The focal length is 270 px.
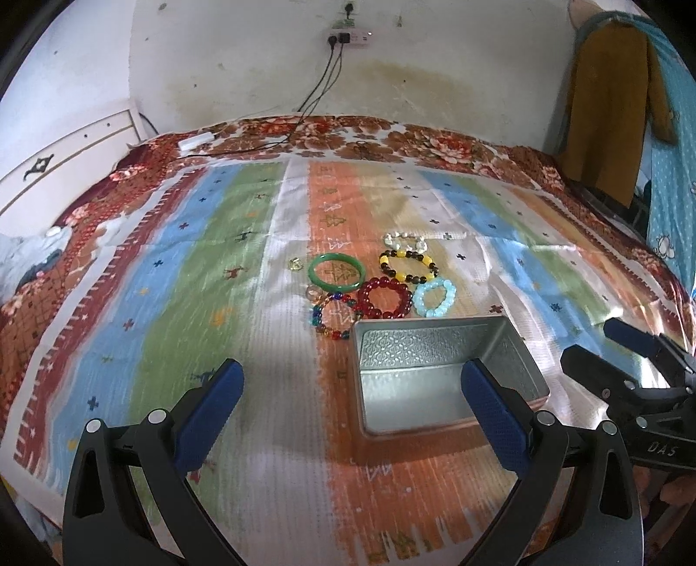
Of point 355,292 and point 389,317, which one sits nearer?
point 389,317

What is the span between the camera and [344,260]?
1.210ft

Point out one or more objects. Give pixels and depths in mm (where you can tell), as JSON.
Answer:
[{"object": "yellow-and-dark bead bracelet", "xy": [408, 266]}, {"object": "white bead bracelet", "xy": [405, 240]}, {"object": "multicoloured bead bracelet", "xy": [333, 316]}, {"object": "clear ring", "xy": [312, 293]}, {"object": "small gold trinket", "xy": [297, 264], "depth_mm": 350}, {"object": "red bead bracelet", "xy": [385, 297]}]

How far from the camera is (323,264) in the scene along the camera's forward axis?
35.8cm

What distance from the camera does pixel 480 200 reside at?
622mm

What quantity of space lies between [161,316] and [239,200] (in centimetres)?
30.8

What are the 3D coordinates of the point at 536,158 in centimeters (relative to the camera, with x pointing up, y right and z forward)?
(60.7, 86.6, 93.1)

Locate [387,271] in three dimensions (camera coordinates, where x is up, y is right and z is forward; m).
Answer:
(0.021, 0.047, 0.355)

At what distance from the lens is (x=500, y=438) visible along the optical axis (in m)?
0.068

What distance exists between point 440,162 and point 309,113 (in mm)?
557

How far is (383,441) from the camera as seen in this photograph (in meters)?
0.134

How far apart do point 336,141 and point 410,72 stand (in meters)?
0.473

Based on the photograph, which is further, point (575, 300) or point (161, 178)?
point (161, 178)

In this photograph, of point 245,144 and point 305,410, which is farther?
point 245,144

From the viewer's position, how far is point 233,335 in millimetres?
247

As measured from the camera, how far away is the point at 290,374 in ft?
0.741

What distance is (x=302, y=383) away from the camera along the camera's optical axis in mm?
222

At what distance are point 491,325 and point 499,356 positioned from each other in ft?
0.103
